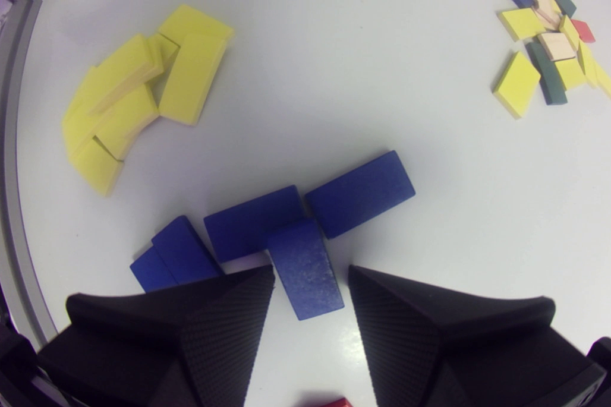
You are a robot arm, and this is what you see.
I need the width of the blue domino brick at (371,189). A rough figure will do. Answer in a sentence. Measured across, the blue domino brick at (371,189) comes to 2 cm.
Can u tell how long the blue domino brick at (371,189) is
A rough figure will do. Answer in a sentence. The longest visible dimension of the blue domino brick at (371,189) is 4 cm.
What depth would a depth sensor at the camera report for the blue domino brick at (371,189)? A rough figure will do. Answer in a sentence. The estimated depth of the blue domino brick at (371,189) from the camera is 11 cm.
